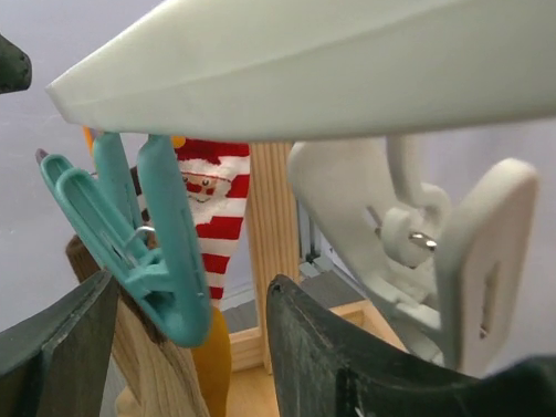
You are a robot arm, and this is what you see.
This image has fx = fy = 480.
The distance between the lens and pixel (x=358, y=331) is 9.8 centimetres.
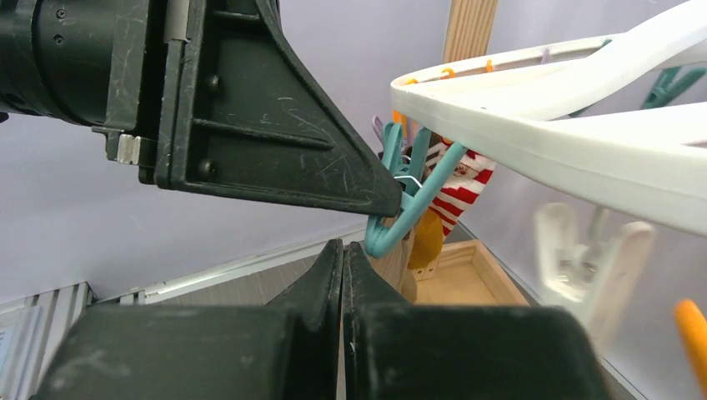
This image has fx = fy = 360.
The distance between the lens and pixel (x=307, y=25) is 54.4 centimetres.
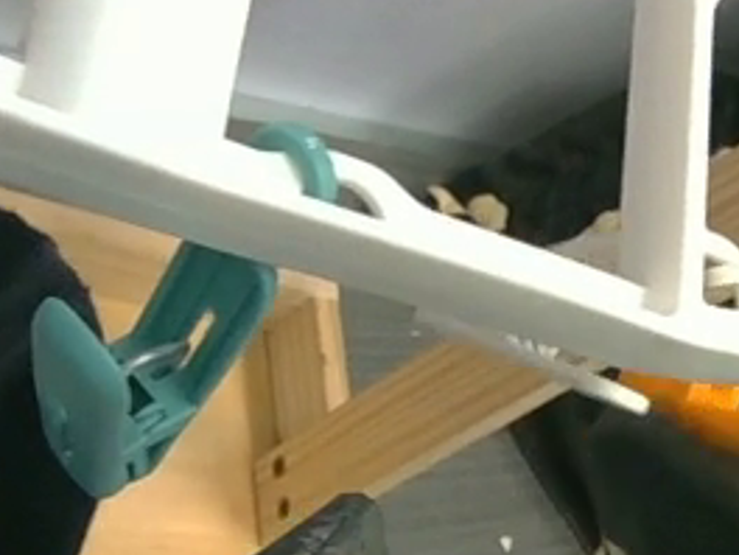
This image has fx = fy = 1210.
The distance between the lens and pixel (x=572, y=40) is 82.3 centimetres.
